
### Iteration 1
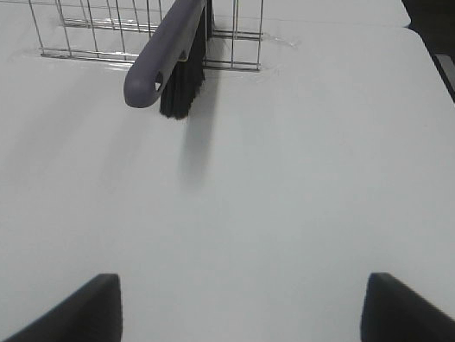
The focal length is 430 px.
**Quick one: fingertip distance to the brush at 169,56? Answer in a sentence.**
From the fingertips, the distance to the brush at 169,56 comes to 31.6 cm.


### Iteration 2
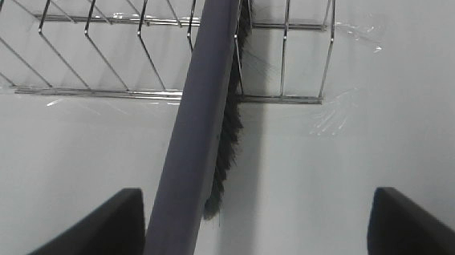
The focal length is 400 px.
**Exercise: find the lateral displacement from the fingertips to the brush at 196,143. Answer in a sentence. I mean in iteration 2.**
To be in line with the brush at 196,143, the fingertips should slide 3.5 cm left.

